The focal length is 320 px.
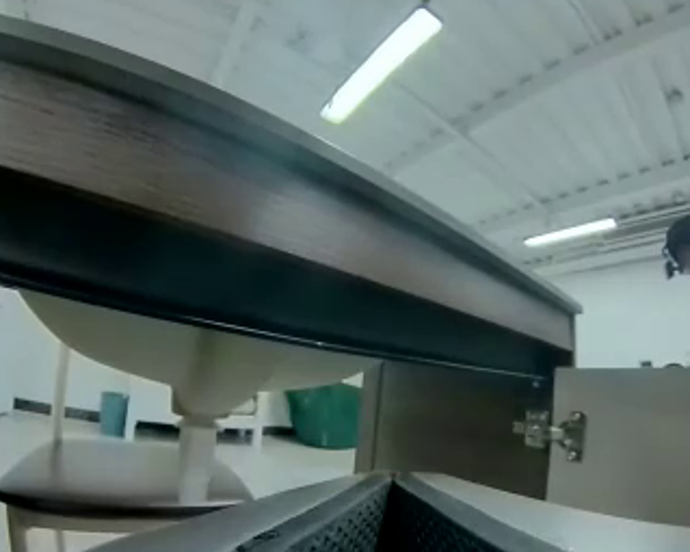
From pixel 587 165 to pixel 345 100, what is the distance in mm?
2373

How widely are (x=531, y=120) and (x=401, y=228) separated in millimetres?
2958

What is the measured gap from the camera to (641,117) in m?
1.942

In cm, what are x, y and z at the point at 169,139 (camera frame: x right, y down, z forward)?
(-7.6, -6.0, 13.1)

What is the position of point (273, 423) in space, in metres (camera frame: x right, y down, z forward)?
(-0.643, 1.270, 2.657)

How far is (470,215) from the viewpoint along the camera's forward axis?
400.7 centimetres

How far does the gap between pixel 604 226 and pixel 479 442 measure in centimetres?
362.9

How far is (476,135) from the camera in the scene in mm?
2543

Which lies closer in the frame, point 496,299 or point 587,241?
point 496,299

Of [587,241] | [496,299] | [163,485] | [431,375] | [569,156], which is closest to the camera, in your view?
[496,299]

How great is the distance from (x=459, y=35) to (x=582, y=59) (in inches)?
33.18

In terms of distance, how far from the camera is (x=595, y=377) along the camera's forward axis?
30.6cm

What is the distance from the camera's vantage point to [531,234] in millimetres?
3800

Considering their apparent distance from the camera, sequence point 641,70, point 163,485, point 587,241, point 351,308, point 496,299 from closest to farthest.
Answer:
1. point 351,308
2. point 496,299
3. point 163,485
4. point 641,70
5. point 587,241

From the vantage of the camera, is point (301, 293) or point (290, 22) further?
point (290, 22)

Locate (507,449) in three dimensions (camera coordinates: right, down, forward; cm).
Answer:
(22.4, 23.9, 38.1)

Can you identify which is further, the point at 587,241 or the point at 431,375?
the point at 587,241

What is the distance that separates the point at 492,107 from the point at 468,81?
292 millimetres

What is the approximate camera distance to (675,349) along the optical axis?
8.497ft

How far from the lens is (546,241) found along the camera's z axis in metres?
3.548

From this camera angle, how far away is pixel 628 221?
302.8 cm

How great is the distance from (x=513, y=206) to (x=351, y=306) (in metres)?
4.041

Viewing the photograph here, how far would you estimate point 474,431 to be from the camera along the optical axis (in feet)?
1.427
